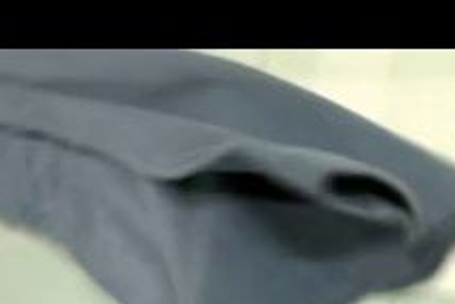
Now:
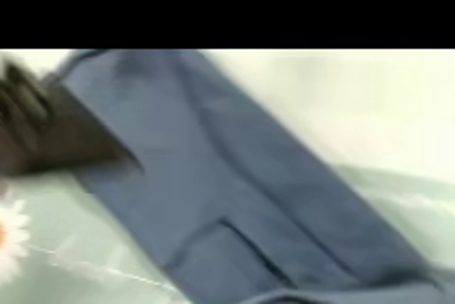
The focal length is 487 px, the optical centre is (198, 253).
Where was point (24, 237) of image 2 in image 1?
out of view
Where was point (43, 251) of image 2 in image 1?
out of view
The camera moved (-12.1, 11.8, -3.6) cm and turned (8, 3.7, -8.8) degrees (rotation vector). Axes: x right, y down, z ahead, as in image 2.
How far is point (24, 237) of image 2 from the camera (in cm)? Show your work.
In image 1: out of view, so can't triangulate
Estimated depth ≈ 56.1 cm
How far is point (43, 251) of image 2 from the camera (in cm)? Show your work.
In image 1: out of view, so can't triangulate
Estimated depth ≈ 55.0 cm
